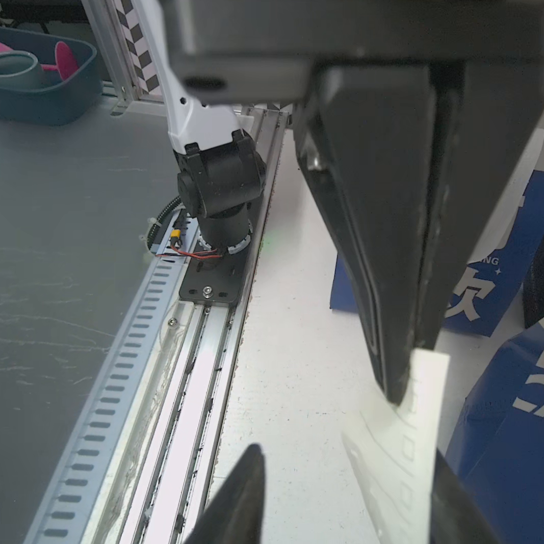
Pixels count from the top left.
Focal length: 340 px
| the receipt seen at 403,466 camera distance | 8 cm. |
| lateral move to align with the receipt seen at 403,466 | Right: 2 cm. |
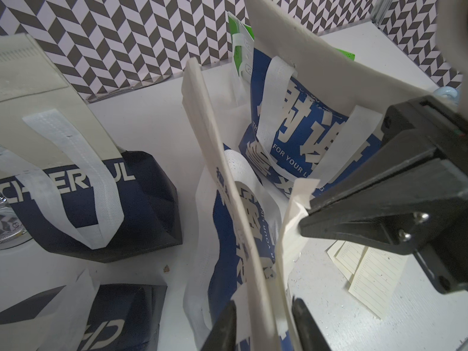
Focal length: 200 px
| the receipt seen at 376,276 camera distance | 35 cm. |
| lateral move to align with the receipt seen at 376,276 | Right: 21 cm. |
